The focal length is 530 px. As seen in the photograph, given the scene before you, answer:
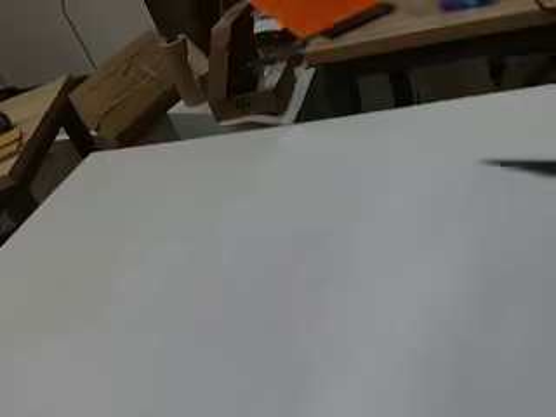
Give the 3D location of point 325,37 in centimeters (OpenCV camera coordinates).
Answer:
(9.7, -36.9, 113.9)

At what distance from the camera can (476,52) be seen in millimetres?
1005

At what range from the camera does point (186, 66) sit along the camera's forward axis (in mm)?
1519

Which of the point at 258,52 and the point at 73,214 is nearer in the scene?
the point at 73,214

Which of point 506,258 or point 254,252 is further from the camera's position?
point 254,252

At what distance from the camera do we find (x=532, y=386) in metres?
0.286

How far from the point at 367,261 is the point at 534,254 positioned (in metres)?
0.113

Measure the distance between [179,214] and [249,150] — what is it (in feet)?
0.377

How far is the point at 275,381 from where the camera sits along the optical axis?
0.341 metres

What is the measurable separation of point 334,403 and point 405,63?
34.95 inches

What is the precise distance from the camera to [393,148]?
505 millimetres

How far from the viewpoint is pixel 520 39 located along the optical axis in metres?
0.960

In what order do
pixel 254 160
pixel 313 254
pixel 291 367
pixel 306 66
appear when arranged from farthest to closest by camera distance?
pixel 306 66, pixel 254 160, pixel 313 254, pixel 291 367

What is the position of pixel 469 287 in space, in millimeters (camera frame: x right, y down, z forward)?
(125, 52, 351)

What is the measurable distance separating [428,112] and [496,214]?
174mm

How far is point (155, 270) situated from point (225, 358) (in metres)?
0.140

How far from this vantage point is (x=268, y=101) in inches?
55.87

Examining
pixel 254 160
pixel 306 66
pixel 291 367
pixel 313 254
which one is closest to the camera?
pixel 291 367

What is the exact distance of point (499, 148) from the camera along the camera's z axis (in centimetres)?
45.4

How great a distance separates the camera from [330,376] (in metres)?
0.331

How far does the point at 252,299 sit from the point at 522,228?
7.98 inches

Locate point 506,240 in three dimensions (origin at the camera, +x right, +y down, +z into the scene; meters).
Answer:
(0.158, 0.023, 0.372)

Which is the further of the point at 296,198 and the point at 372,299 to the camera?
the point at 296,198
